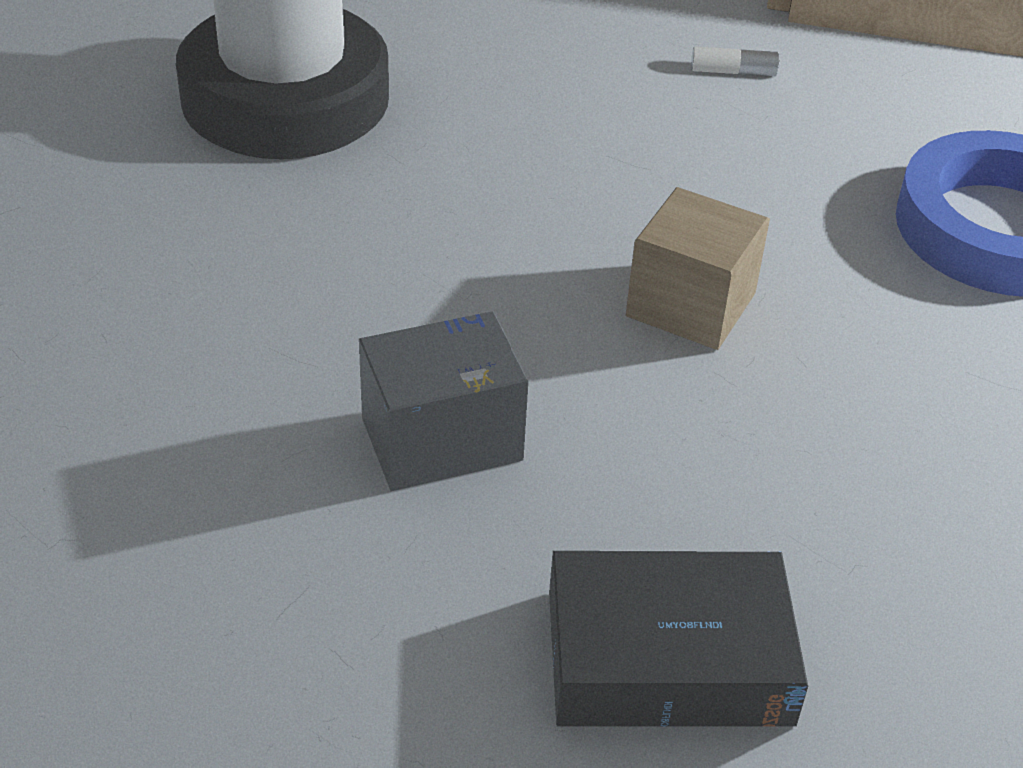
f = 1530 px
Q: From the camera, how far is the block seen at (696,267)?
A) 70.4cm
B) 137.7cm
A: A
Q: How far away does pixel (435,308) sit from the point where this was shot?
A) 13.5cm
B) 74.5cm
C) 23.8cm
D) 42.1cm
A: B
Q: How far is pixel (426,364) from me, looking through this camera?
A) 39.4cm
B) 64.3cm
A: B
